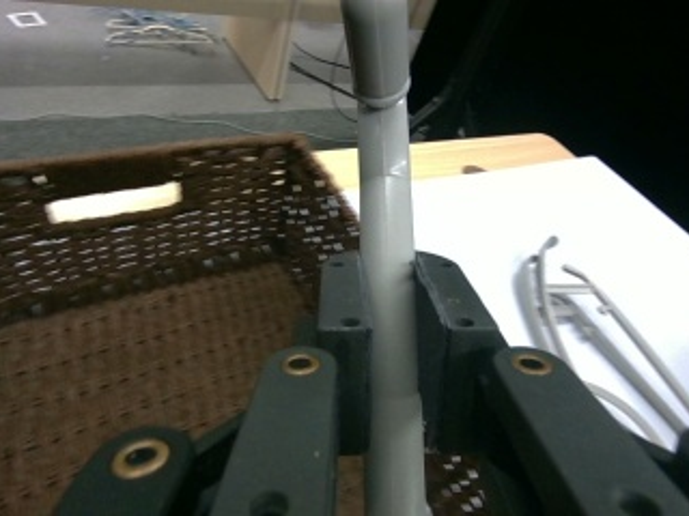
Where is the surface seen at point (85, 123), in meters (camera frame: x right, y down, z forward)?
(-0.804, -0.418, 1.449)

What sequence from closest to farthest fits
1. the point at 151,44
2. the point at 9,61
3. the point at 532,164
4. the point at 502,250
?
the point at 502,250 → the point at 532,164 → the point at 9,61 → the point at 151,44

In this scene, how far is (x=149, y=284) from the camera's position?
1.170 ft

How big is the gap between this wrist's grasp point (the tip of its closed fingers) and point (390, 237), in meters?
0.014

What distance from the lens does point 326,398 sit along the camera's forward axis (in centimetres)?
6.4

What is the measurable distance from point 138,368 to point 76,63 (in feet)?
5.780

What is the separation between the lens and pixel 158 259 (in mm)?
356

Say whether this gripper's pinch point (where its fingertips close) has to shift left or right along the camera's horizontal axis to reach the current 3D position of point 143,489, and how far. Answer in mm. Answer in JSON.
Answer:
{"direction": "left", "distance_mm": 33}

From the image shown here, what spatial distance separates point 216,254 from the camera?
1.269ft

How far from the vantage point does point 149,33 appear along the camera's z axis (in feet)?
6.426

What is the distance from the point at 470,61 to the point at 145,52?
1257 mm

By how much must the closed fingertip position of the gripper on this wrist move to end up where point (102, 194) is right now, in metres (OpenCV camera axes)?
(-0.164, -0.048, 0.182)

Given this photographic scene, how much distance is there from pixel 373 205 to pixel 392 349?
4.2cm

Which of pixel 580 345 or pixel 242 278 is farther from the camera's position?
pixel 580 345

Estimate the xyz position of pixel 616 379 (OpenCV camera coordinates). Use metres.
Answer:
(0.268, 0.120, 0.455)

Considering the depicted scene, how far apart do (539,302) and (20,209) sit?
0.437 m

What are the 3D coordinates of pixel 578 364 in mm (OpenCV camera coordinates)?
(229, 104, 453)

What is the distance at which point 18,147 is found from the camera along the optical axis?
4.256 ft

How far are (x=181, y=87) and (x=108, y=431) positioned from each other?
171.8 centimetres

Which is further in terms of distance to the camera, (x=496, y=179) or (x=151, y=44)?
(x=151, y=44)

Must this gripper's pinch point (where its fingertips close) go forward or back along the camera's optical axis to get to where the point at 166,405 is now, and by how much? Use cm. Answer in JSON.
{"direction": "forward", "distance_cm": 19.0}

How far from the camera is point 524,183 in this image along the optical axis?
2.173ft

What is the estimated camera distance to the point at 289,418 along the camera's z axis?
0.198 feet

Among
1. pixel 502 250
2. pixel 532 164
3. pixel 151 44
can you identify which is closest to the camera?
pixel 502 250

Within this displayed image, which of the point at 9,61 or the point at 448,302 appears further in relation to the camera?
the point at 9,61

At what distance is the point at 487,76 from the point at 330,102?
0.706 metres

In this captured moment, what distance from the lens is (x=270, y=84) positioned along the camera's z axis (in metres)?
1.881
